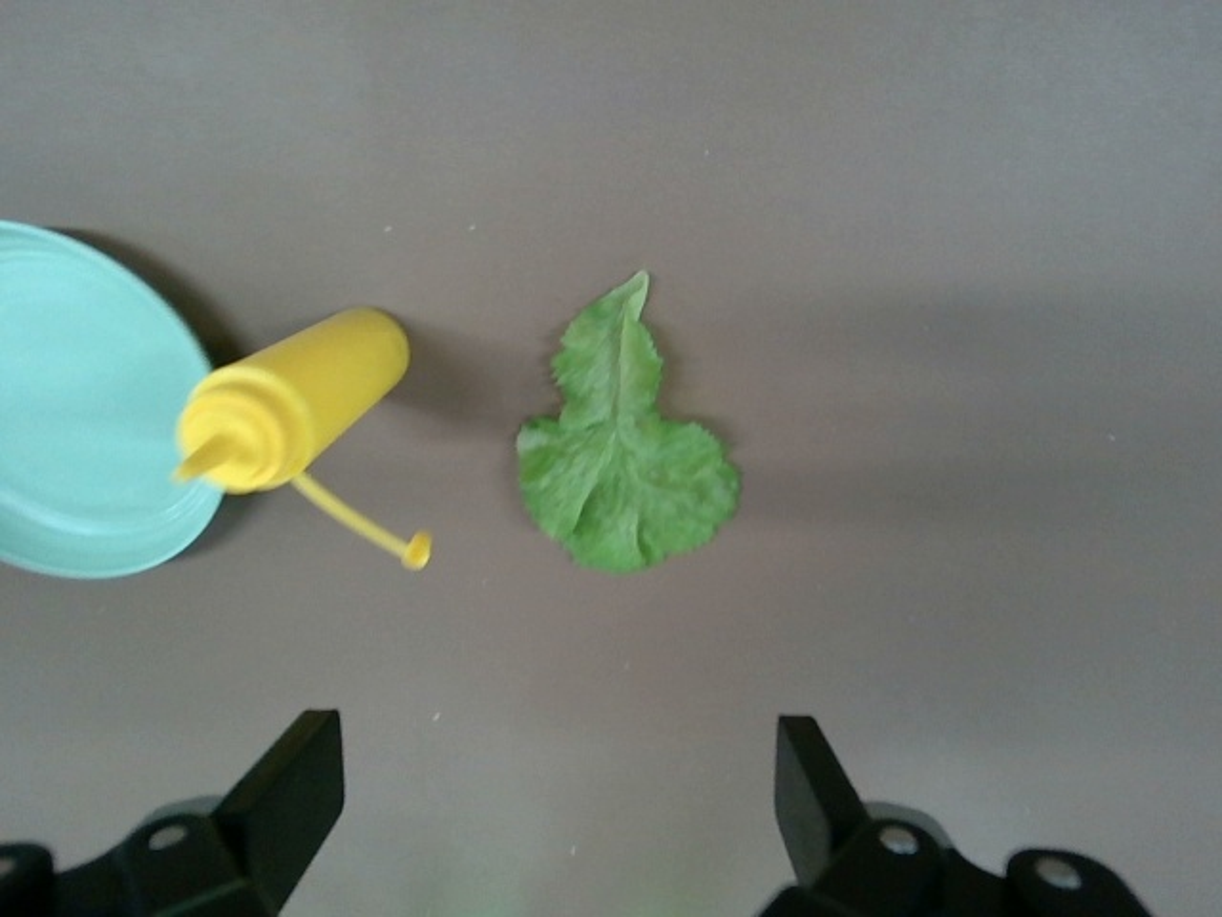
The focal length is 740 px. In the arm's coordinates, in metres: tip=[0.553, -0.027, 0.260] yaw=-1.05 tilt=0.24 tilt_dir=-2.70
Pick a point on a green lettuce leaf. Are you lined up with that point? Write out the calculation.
Green lettuce leaf: at (631, 486)
Spot straight below the gripper: (599, 409)
Gap right in the image ≈ 0.016 m
Gap up in the image ≈ -0.046 m
Image right, in the arm's axes = (cos(yaw), sin(yaw)) = (cos(-1.05), sin(-1.05)) = (0.498, -0.867)
Image up, in the arm's axes = (-sin(yaw), cos(yaw)) = (0.867, 0.498)
Move = gap right × image right + gap up × image up = 0.016 × (0.498, -0.867) + (-0.046) × (0.867, 0.498) = (-0.032, -0.037) m
New position = tip + move = (0.553, -0.027) + (-0.032, -0.037) = (0.521, -0.064) m
Distance to move = √((-0.032)² + (-0.037)²) = 0.049 m
Lined up (within 0.02 m)? 0.049 ≥ 0.02, so no
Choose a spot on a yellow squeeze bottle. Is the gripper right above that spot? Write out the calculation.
Yellow squeeze bottle: at (264, 411)
Spot straight below the gripper: (599, 409)
Gap right in the image ≈ -0.114 m
Gap up in the image ≈ 0.040 m
Image right, in the arm's axes = (cos(yaw), sin(yaw)) = (cos(-1.05), sin(-1.05)) = (0.498, -0.867)
Image up, in the arm's axes = (-sin(yaw), cos(yaw)) = (0.867, 0.498)
Move = gap right × image right + gap up × image up = -0.114 × (0.498, -0.867) + 0.040 × (0.867, 0.498) = (-0.022, 0.119) m
New position = tip + move = (0.553, -0.027) + (-0.022, 0.119) = (0.531, 0.092) m
Distance to move = √((-0.022)² + 0.119²) = 0.121 m
Lined up (within 0.02 m)? 0.121 ≥ 0.02, so no
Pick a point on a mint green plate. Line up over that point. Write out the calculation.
Mint green plate: at (100, 362)
Spot straight below the gripper: (599, 409)
Gap right in the image ≈ -0.272 m
Gap up in the image ≈ 0.028 m
Image right, in the arm's axes = (cos(yaw), sin(yaw)) = (cos(-1.05), sin(-1.05)) = (0.498, -0.867)
Image up, in the arm's axes = (-sin(yaw), cos(yaw)) = (0.867, 0.498)
Move = gap right × image right + gap up × image up = -0.272 × (0.498, -0.867) + 0.028 × (0.867, 0.498) = (-0.111, 0.250) m
New position = tip + move = (0.553, -0.027) + (-0.111, 0.250) = (0.442, 0.223) m
Distance to move = √((-0.111)² + 0.250²) = 0.274 m
Lined up already (within 0.02 m)? 0.274 ≥ 0.02, so no
